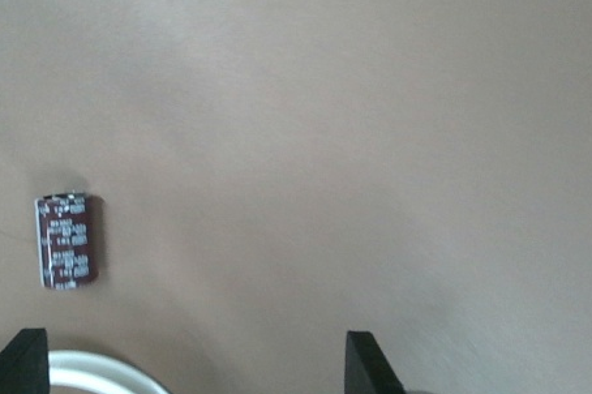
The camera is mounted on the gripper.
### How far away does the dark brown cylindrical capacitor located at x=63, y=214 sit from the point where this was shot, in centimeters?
roughly 25.5 centimeters

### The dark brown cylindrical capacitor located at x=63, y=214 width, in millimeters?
roughly 25 millimeters

